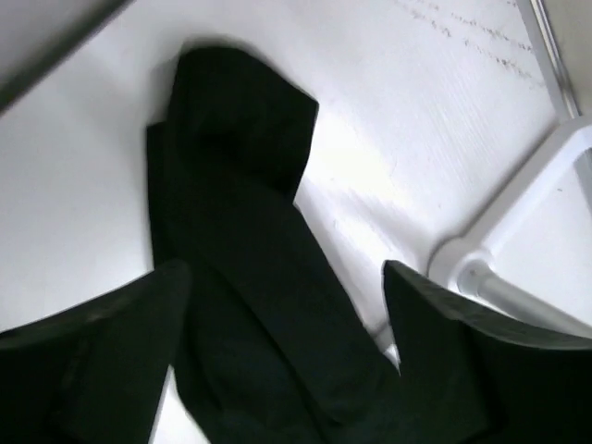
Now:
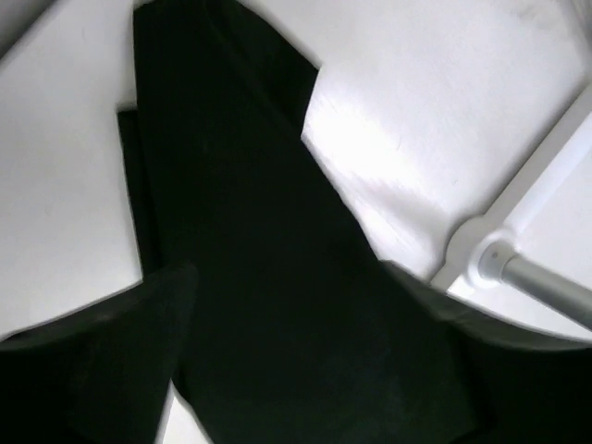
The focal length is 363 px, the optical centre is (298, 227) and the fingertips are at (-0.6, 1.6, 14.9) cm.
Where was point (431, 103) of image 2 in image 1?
[423, 134]
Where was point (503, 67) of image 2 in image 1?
[486, 107]
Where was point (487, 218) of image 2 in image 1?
[467, 240]
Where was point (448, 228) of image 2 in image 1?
[431, 247]
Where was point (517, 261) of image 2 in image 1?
[492, 279]
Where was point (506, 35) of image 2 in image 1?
[488, 79]
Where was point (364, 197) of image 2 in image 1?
[362, 216]
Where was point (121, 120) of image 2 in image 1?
[149, 135]
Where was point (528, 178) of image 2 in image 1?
[504, 204]
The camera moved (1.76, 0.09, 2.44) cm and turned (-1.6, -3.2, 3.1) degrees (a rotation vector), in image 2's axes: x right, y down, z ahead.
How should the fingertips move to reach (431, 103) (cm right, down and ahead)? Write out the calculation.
In image 1: (423, 134)
Lens distortion: small
Without the rotation = (423, 134) rotated by (1.6, 3.2, -3.1) degrees = (442, 114)
Disparity in x = 442 - 431 = 11 px
Pixels from centre = 442 - 298 = 144 px
Depth = (focal length * move right - pixels from centre * move ahead) / disparity = (363 * 1.76 - 144 * 2.44) / 11 = (638.88 - 351.36) / 11 = 287.52 / 11 = 26.1 cm
Right of the camera = (x - centre x) * depth / focal length = (431 - 298) * 26.1 / 363 = 9.6 cm
Down from the camera = (y - centre y) * depth / focal length = (103 - 227) * 26.1 / 363 = -8.9 cm
From the fingertips = (right, down, depth) - fingertips = (9.6, -8.9, 26.1) - (-0.6, 1.6, 14.9) = (10.2, -10.5, 11.2) cm
Is that point where the fingertips would close? no
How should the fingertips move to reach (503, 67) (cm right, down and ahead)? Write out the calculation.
In image 1: (486, 107)
Lens distortion: small
Without the rotation = (486, 107) rotated by (1.6, 3.2, -3.1) degrees = (507, 81)
Disparity in y = 81 - 67 = 14 px
Pixels from centre = 81 - 227 = -146 px
Depth = (focal length * move down - pixels from centre * move ahead) / disparity = (363 * 0.09 - (-146) * 2.44) / 14 = (32.67 - (-356.24)) / 14 = 388.91 / 14 = 27.8 cm
Right of the camera: about 15.9 cm
Down from the camera: about -12.4 cm
From the fingertips = (right, down, depth) - fingertips = (15.9, -12.4, 27.8) - (-0.6, 1.6, 14.9) = (16.5, -14.0, 12.9) cm
Is that point where the fingertips would close? no
